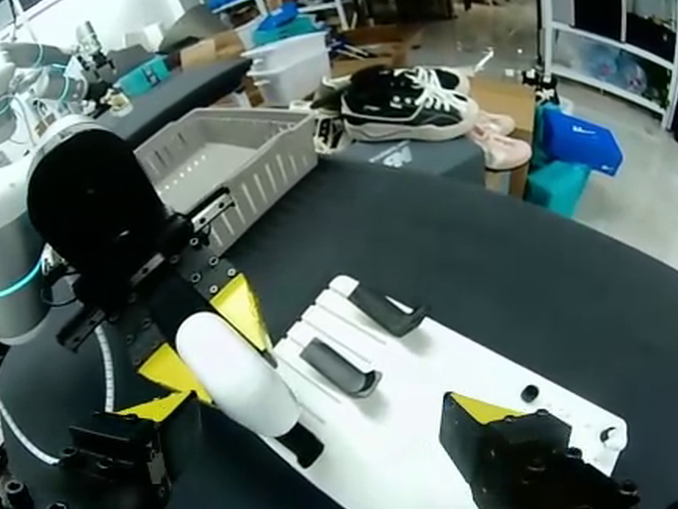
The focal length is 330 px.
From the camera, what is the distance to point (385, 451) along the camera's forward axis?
202 mm

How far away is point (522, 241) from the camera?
0.990 feet

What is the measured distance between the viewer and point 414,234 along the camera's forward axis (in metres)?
0.340

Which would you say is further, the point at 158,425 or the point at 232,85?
the point at 232,85

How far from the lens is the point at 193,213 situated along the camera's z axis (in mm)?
177

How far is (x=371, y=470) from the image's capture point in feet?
0.638

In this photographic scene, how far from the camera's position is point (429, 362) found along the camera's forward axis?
24.0 cm

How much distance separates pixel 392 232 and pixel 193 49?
235.0 cm

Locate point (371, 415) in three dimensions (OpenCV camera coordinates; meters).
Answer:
(0.025, 0.118, 0.222)

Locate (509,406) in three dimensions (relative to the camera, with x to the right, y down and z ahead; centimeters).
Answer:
(12.7, 10.8, 20.0)

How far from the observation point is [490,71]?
2.325 m

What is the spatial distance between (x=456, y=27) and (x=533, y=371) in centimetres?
468.0

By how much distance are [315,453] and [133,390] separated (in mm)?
230

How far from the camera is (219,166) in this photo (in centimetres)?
54.7

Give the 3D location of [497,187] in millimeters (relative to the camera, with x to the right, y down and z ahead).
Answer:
(427, -186, 810)

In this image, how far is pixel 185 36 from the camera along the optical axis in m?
2.859

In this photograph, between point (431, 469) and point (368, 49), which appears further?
point (368, 49)

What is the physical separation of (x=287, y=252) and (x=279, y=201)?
100 mm

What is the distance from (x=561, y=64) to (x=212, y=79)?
2.817m

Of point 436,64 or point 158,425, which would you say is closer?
point 158,425

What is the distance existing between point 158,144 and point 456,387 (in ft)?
2.082

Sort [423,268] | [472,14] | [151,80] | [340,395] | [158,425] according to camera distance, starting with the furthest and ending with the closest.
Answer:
[472,14] → [151,80] → [423,268] → [340,395] → [158,425]

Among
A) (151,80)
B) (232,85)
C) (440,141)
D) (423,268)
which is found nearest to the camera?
(423,268)
